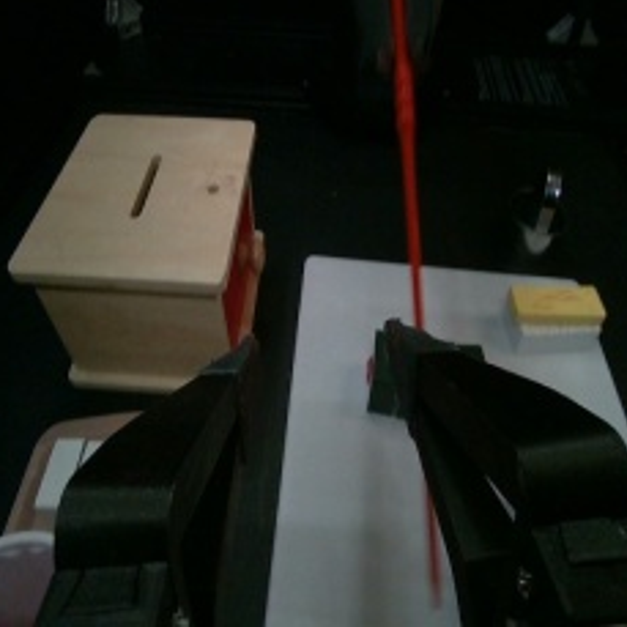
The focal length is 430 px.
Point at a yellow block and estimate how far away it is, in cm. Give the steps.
Location: (529, 305)
Edge pixels: (510, 305), (600, 305)
Apparent span = 600 - 510 = 90 px
Physical span: about 7.8 cm
Depth = focal length * physical span / apparent span = 430 * 7.8 / 90 = 37.3 cm
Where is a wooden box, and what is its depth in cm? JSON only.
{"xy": [146, 253], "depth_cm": 30.4}
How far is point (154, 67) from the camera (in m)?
0.649
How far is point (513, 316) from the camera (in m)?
0.371
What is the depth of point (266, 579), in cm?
28.2
